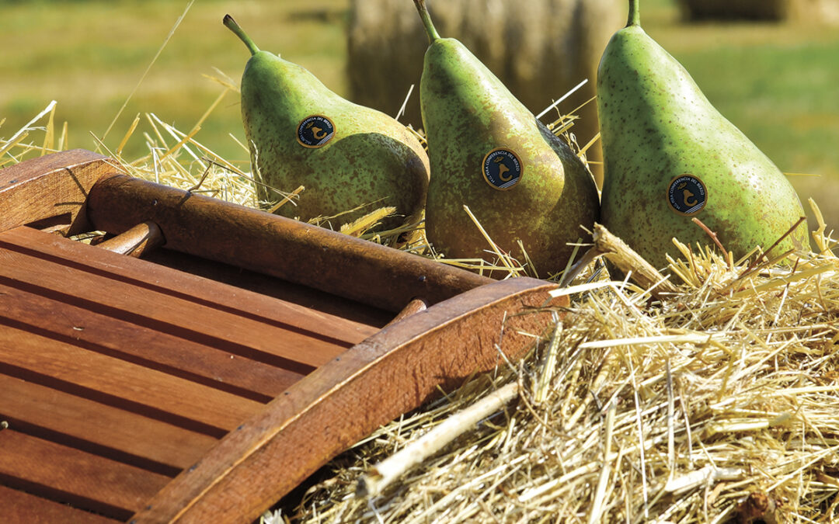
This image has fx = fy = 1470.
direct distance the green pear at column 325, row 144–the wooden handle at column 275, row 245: 8 centimetres
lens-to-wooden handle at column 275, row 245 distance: 55 centimetres
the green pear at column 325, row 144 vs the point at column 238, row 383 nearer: The point at column 238, row 383
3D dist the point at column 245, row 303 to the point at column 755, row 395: 18 centimetres
